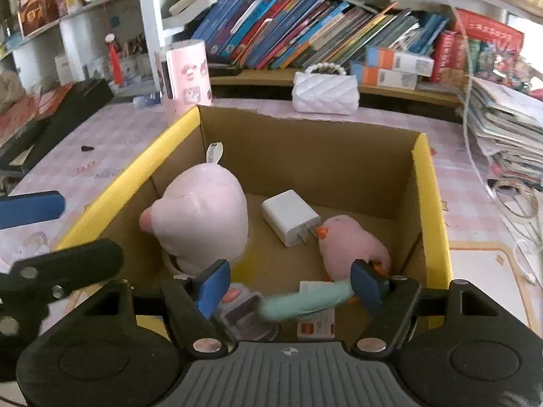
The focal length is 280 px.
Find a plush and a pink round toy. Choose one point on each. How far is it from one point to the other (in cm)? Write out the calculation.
Plush: at (200, 220), depth ≈ 18.9 cm
Pink round toy: at (345, 242), depth ≈ 23.4 cm
Gap across the image ≈ 11.3 cm
Depth gap = 23.4 - 18.9 = 4.5 cm
Straight-line distance = sqrt(gap across the image^2 + depth gap^2) = sqrt(11.3^2 + 4.5^2) = 12.2 cm
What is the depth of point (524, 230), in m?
0.28
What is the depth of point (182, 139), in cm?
26.6
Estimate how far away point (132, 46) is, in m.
0.68
